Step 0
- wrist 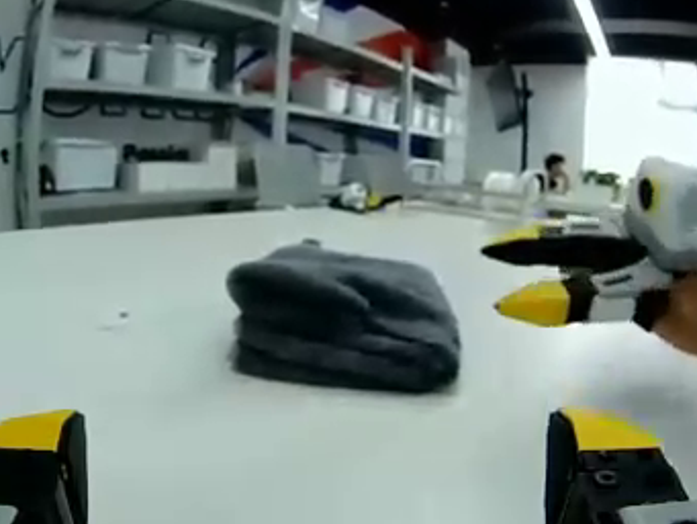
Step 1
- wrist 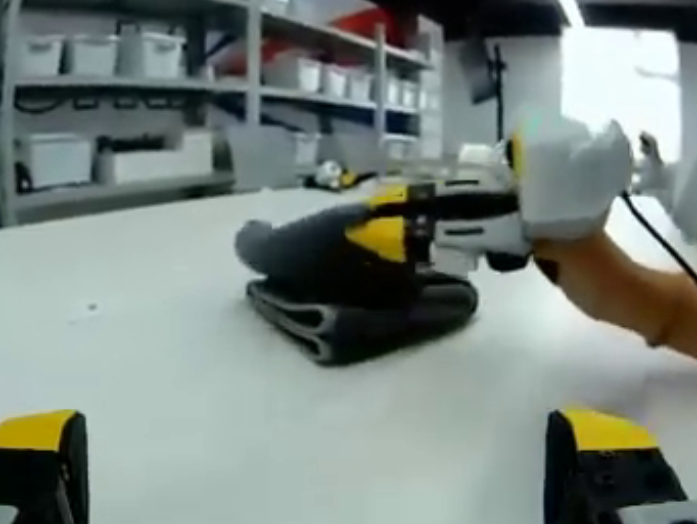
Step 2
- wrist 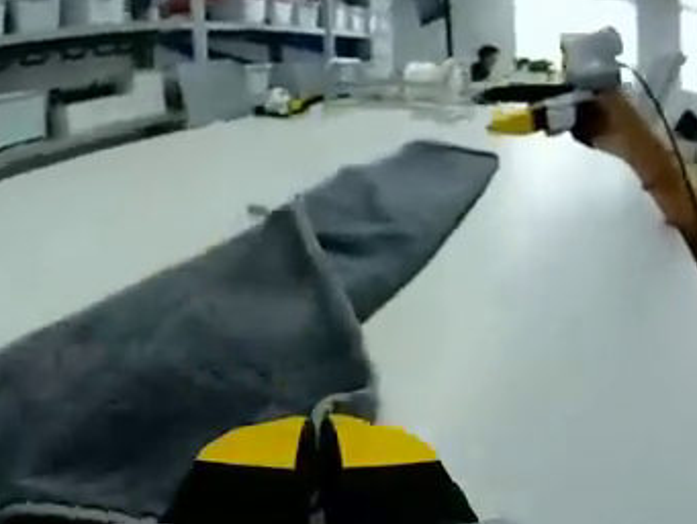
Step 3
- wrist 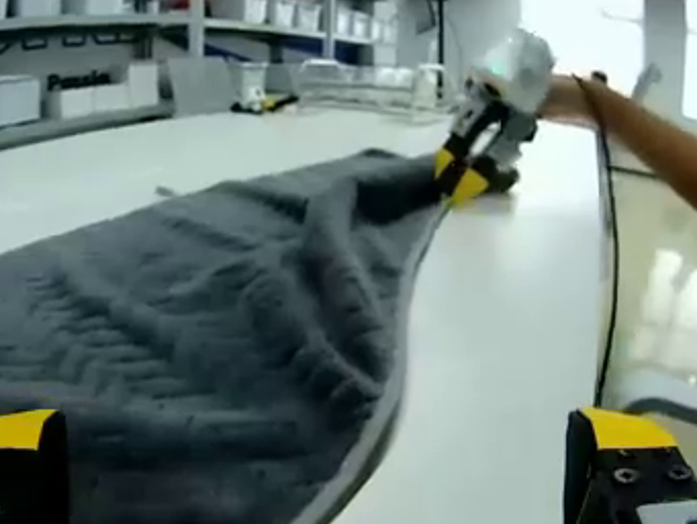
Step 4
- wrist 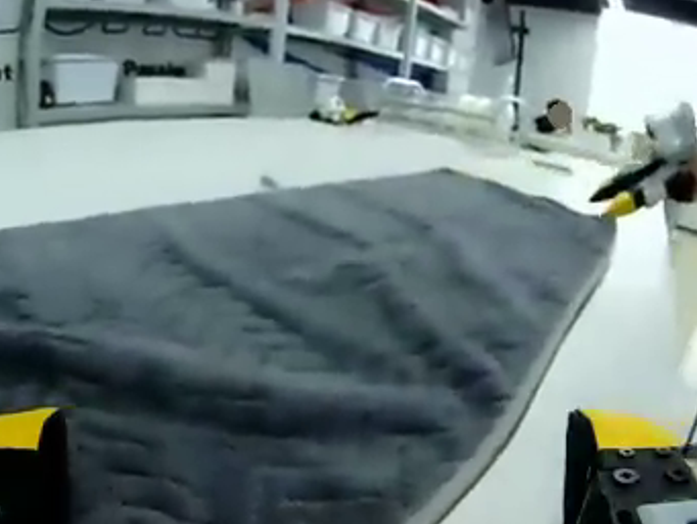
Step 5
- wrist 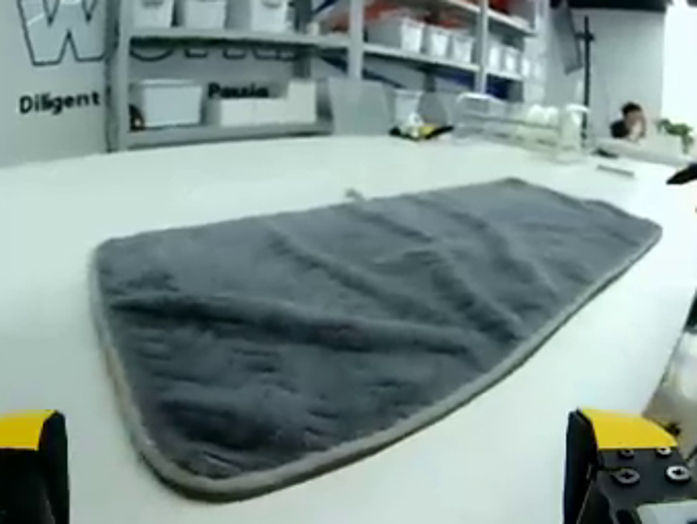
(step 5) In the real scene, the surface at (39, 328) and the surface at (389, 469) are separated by 23 cm, point to point.
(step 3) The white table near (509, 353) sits 23 cm from the camera.
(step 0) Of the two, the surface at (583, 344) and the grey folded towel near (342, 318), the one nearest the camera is the grey folded towel near (342, 318).
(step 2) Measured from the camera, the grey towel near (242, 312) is 27 cm away.
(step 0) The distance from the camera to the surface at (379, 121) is 352 cm.
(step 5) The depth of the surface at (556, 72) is 508 cm.
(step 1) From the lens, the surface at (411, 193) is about 32 cm away.
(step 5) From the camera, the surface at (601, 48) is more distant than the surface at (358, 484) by 472 cm.
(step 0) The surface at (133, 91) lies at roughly 190 cm from the camera.
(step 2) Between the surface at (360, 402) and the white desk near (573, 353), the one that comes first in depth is the surface at (360, 402).
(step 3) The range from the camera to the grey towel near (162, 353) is 20 cm.
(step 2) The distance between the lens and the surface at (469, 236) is 40 cm.
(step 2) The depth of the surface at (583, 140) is 46 cm.
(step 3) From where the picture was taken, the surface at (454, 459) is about 16 cm away.
